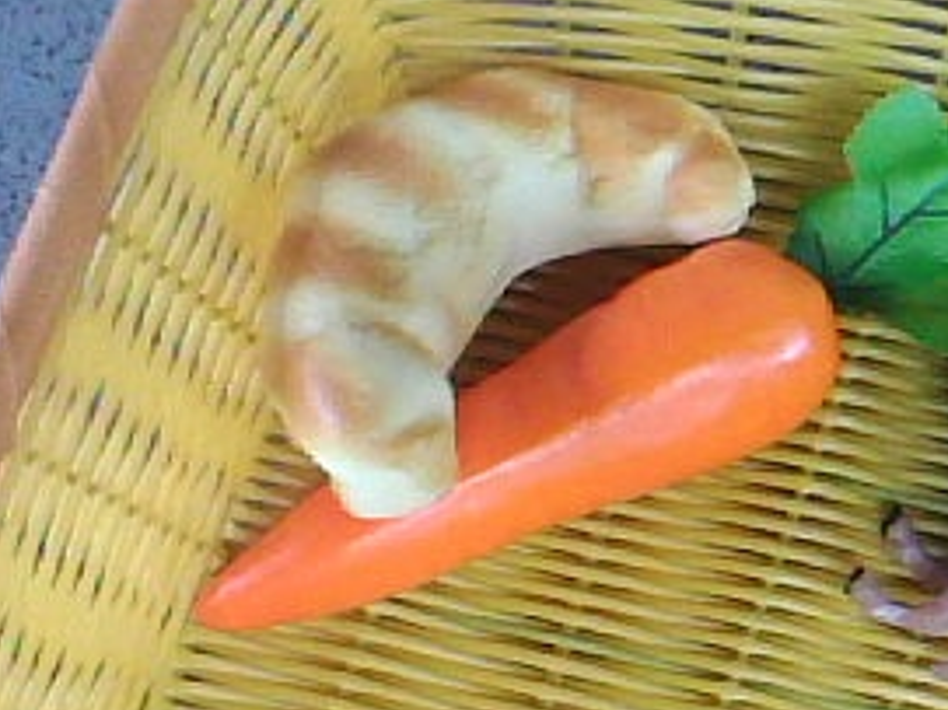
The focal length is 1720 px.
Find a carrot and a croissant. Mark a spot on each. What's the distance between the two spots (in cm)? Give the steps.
Carrot: at (711, 355), depth ~ 33.5 cm
Croissant: at (508, 169), depth ~ 34.1 cm
Difference across the image ~ 5.4 cm
Depth difference = 34.1 - 33.5 = 0.6 cm
Straight-line distance = sqrt(difference across the image**2 + depth difference**2) = sqrt(5.4**2 + 0.6**2) = 5.4 cm
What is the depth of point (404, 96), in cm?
38.2
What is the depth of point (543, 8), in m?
0.369
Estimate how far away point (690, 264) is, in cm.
34.6
